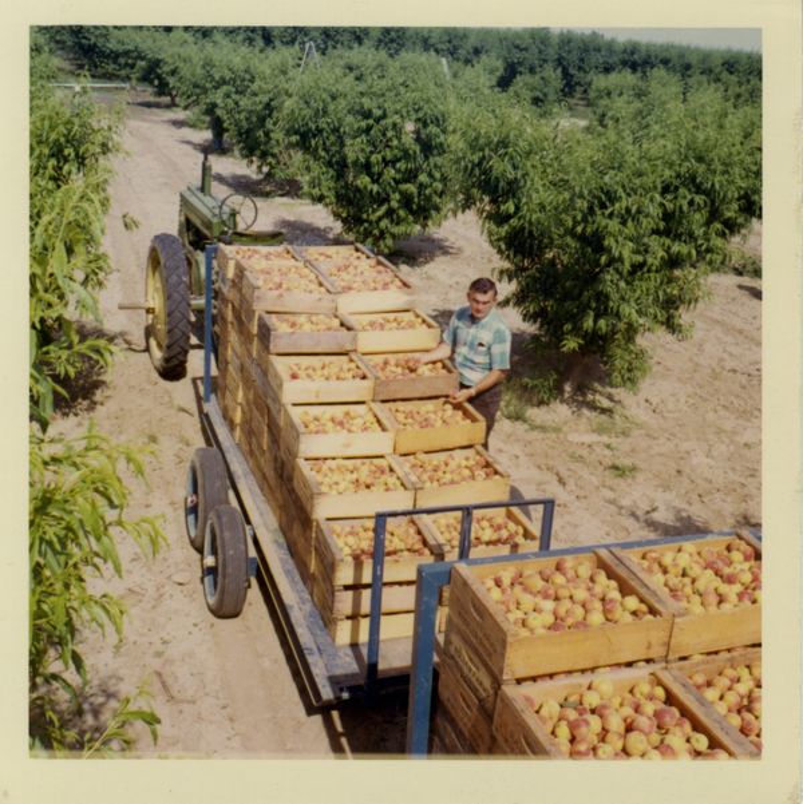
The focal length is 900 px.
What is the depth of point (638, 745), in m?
3.686
